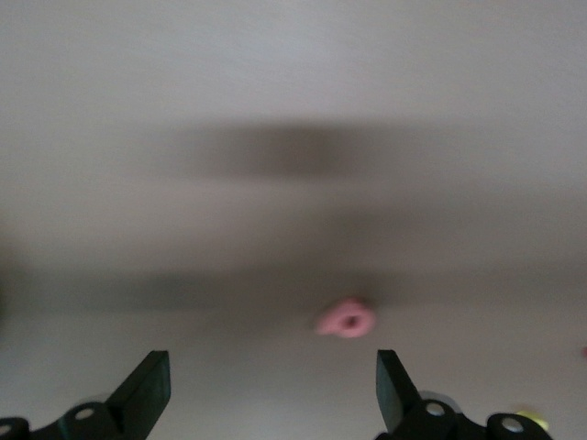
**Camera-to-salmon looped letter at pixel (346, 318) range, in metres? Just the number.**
0.242

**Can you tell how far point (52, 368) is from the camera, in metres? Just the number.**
0.257

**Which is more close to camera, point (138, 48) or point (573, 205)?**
point (138, 48)

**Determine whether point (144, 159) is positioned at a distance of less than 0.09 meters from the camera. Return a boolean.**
False

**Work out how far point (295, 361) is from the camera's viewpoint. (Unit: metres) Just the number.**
0.259

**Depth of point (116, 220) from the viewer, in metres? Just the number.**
0.220

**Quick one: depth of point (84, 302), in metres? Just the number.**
0.239

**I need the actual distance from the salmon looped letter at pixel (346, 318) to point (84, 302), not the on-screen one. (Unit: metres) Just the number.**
0.178

